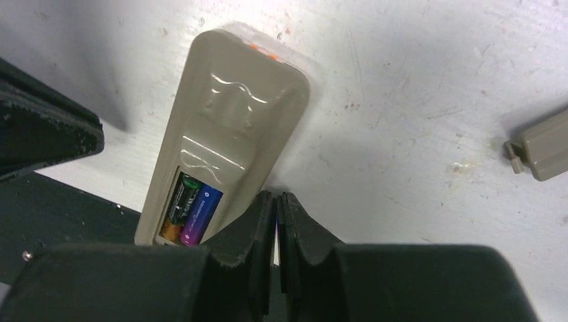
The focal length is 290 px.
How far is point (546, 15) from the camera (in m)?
0.10
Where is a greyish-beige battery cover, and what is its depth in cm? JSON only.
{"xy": [243, 92], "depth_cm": 11.0}
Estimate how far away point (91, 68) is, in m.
0.14
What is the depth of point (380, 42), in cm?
10.9
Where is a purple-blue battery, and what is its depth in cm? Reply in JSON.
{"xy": [207, 198], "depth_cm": 13.2}
